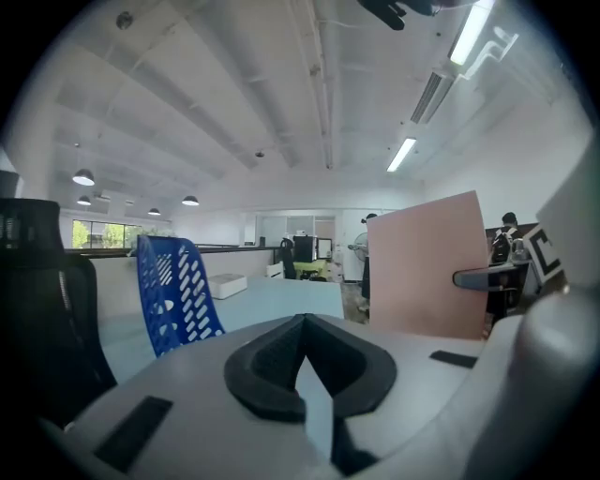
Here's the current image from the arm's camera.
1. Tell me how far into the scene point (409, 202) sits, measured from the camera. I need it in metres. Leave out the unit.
3.421
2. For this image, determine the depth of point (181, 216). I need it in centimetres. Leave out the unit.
487.2
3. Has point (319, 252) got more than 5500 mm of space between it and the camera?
No
